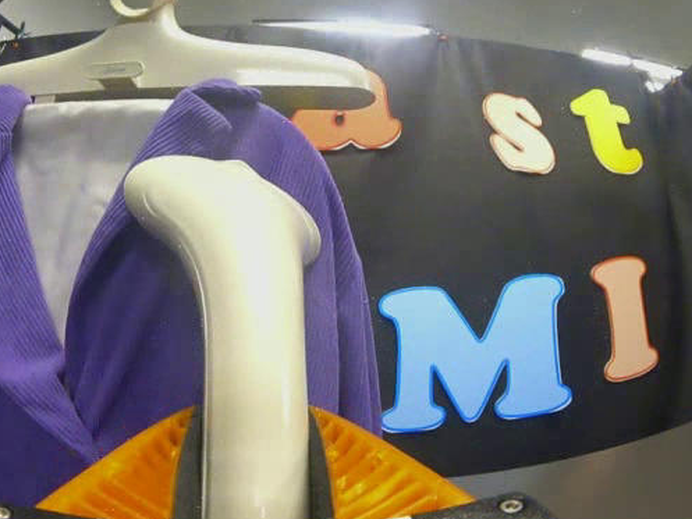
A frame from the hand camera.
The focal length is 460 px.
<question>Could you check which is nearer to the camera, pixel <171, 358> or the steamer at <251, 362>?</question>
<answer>The steamer at <251, 362>.</answer>
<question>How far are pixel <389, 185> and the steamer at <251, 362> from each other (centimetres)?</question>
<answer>Around 79.4 centimeters.</answer>
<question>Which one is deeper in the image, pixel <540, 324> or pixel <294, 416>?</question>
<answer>Pixel <540, 324>.</answer>
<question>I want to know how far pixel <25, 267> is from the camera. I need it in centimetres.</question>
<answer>Around 22.5 centimeters.</answer>
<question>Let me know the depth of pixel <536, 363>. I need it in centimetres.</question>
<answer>Around 78.8 centimeters.</answer>
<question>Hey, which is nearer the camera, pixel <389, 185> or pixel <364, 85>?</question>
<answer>Pixel <364, 85>.</answer>
